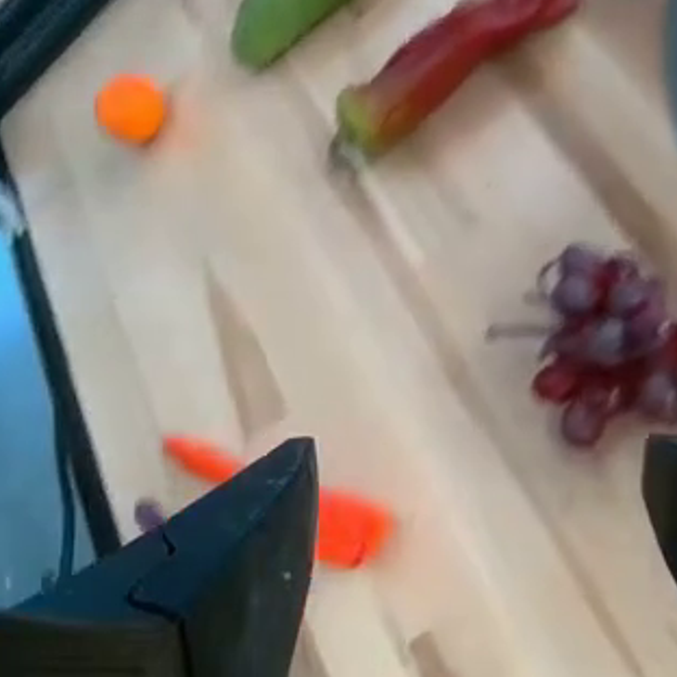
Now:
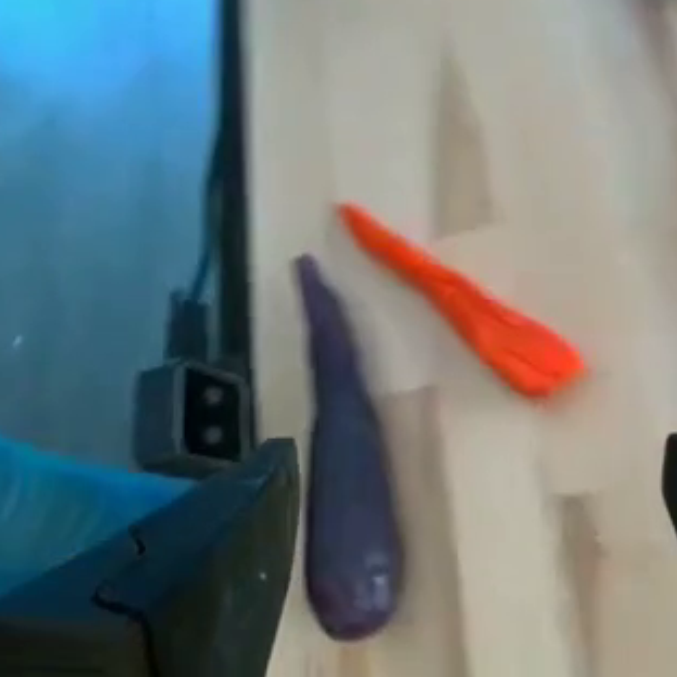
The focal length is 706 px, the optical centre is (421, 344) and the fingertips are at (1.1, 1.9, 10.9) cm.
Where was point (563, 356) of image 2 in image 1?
[368, 516]
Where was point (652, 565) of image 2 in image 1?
out of view
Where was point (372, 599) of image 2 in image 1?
out of view
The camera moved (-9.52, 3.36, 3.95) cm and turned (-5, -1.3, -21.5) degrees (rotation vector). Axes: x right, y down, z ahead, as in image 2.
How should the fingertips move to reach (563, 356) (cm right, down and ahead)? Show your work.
Same point in image 1: (368, 516)
Lens distortion: small
Corrected for the turn = (368, 516) rotated by (5, 1.3, 21.5) degrees = (337, 425)
Shift in x = 337 - 563 = -226 px
Pixels from centre = 337 - 421 = -84 px
Depth = (focal length * move right - pixels from centre * move ahead) / shift = (706 * (-9.52) - (-84) * 3.95) / (-226) = (-6721.12 - (-331.8)) / (-226) = -6389.32 / (-226) = 28.3 cm
Right of the camera = (x - centre x) * depth / focal length = (563 - 421) * 28.3 / 706 = 5.7 cm
Down from the camera = (y - centre y) * depth / focal length = (356 - 344) * 28.3 / 706 = 0.5 cm
From the fingertips = (right, down, depth) - fingertips = (5.7, 0.5, 28.3) - (1.1, 1.9, 10.9) = (4.6, -1.4, 17.4) cm
Between the fingers? no
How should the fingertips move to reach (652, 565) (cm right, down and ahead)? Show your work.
Same point in image 1: out of view, so can't triangulate
Estimated depth ≈ 25.7 cm
Right of the camera = (x - centre x) * depth / focal length = (652 - 421) * 25.7 / 706 = 8.4 cm
Down from the camera = (y - centre y) * depth / focal length = (565 - 344) * 25.7 / 706 = 8.0 cm
From the fingertips = (right, down, depth) - fingertips = (8.4, 8.0, 25.7) - (1.1, 1.9, 10.9) = (7.3, 6.1, 14.8) cm
Between the fingers? no
